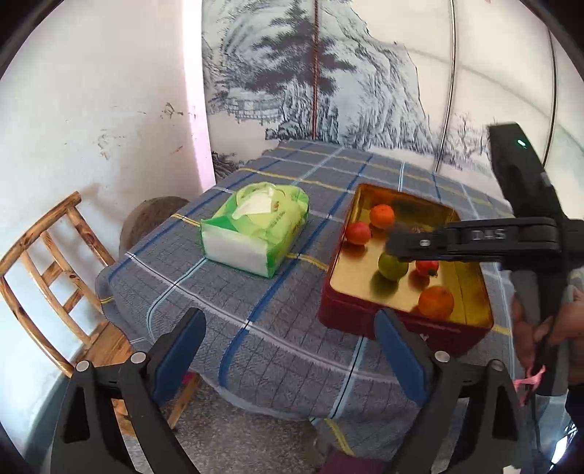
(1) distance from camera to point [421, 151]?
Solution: 67.8 centimeters
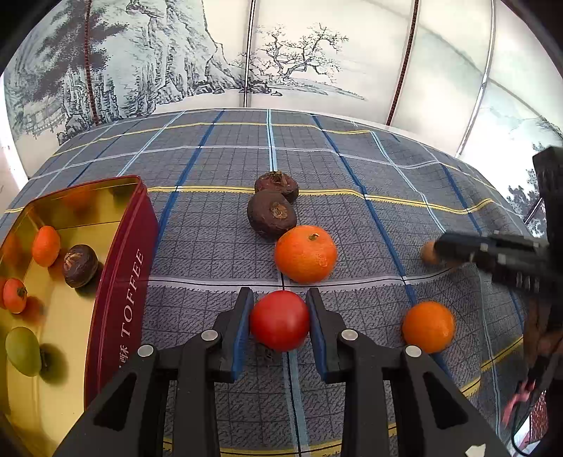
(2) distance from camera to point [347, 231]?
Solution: 18.9 centimeters
